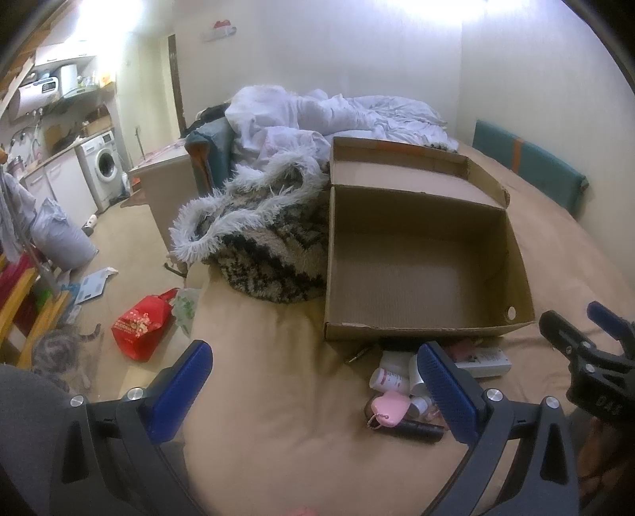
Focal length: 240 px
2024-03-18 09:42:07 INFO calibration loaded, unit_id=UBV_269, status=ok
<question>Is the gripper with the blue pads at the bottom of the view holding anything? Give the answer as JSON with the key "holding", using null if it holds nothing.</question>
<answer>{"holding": null}</answer>
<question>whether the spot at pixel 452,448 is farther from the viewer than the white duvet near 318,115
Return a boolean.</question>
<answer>false</answer>
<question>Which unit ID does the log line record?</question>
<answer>UBV_269</answer>
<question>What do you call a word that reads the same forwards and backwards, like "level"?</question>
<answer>A word that reads the same in both directions is called a palindrome.</answer>
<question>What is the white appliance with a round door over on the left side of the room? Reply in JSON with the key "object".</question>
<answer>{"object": "washing machine"}</answer>
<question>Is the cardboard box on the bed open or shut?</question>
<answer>Open and empty</answer>
